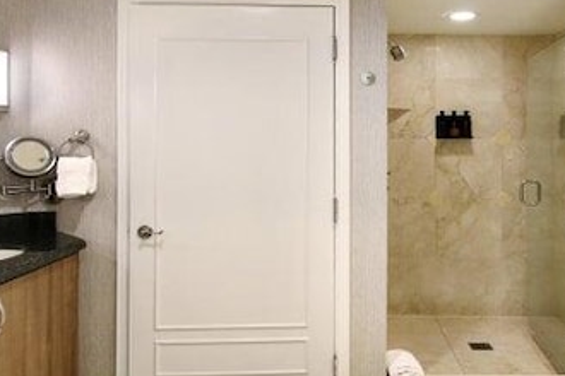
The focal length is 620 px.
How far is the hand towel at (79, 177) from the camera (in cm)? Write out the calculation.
Opposite edges: (75, 155), (75, 198)
True span ≈ 20.5 cm
Span in pixels = 198 - 155 = 43 px
Distance = focal length · true span / span in pixels = 620 · 20.5 / 43 = 295.6 cm
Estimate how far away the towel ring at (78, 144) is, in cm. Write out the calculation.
Opposite edges: (57, 151), (94, 151)
True span ≈ 18.1 cm
Span in pixels = 94 - 57 = 37 px
Distance = focal length · true span / span in pixels = 620 · 18.1 / 37 = 303.3 cm
